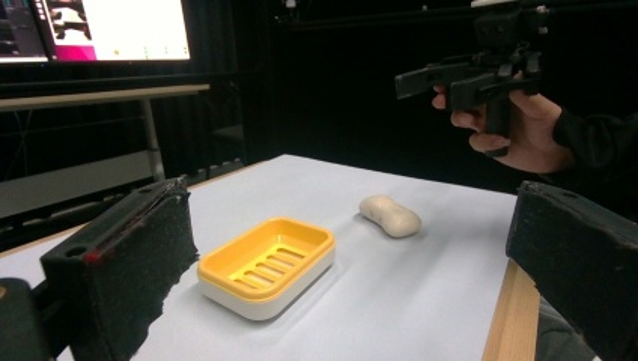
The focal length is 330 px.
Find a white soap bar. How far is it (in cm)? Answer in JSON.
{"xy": [397, 220], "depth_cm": 41.0}
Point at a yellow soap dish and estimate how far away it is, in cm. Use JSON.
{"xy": [259, 269], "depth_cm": 34.5}
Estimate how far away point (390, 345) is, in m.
0.262
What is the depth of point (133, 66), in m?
1.840
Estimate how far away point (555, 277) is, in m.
0.078
